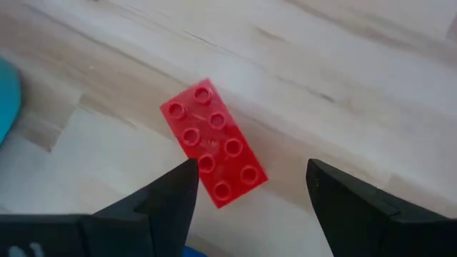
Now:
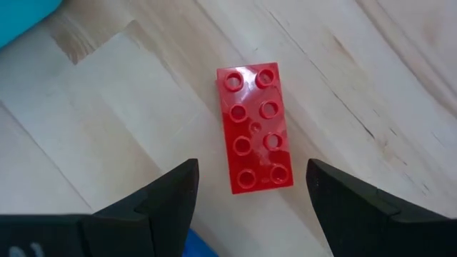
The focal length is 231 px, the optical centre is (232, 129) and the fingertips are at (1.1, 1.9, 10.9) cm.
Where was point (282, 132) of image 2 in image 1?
[237, 136]
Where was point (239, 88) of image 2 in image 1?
[183, 114]
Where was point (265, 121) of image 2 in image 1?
[218, 133]
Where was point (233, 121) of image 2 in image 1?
[190, 145]
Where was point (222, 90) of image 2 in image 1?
[171, 122]
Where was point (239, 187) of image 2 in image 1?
[220, 201]
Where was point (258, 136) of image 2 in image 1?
[217, 148]
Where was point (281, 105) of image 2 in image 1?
[226, 112]
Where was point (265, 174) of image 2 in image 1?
[237, 180]
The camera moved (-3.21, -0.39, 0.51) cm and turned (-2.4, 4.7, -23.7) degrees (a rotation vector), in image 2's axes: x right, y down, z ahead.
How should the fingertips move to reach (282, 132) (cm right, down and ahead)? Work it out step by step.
In image 1: (237, 136)
Lens distortion: small
With the camera's turn undone = (237, 136) rotated by (2.4, -4.7, 23.7) degrees = (217, 124)
Disparity in x = 217 − 282 = -65 px
Pixels from centre = 217 − 232 = -15 px
Depth = (focal length × move right − pixels from centre × move ahead) / disparity = (231 × (-3.21) − (-15) × 0.51) / (-65) = (-741.51 − (-7.65)) / (-65) = -733.86 / (-65) = 11.3 cm
Right of the camera = (x − centre x) × depth / focal length = (282 − 232) × 11.3 / 231 = 2.4 cm
Down from the camera = (y − centre y) × depth / focal length = (132 − 129) × 11.3 / 231 = 0.1 cm
From the fingertips = (right, down, depth) − fingertips = (2.4, 0.1, 11.3) − (1.1, 1.9, 10.9) = (1.3, -1.8, 0.4) cm
Between the fingers? maybe
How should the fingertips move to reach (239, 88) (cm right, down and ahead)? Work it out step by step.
In image 1: (183, 114)
Lens distortion: small
With the camera's turn undone = (183, 114) rotated by (2.4, -4.7, 23.7) degrees = (176, 81)
Disparity in x = 176 − 239 = -63 px
Pixels from centre = 176 − 232 = -56 px
Depth = (focal length × move right − pixels from centre × move ahead) / disparity = (231 × (-3.21) − (-56) × 0.51) / (-63) = (-741.51 − (-28.56)) / (-63) = -712.95 / (-63) = 11.3 cm
Right of the camera = (x − centre x) × depth / focal length = (239 − 232) × 11.3 / 231 = 0.3 cm
Down from the camera = (y − centre y) × depth / focal length = (88 − 129) × 11.3 / 231 = -2.0 cm
From the fingertips = (right, down, depth) − fingertips = (0.3, -2.0, 11.3) − (1.1, 1.9, 10.9) = (-0.8, -3.9, 0.4) cm
Between the fingers? no
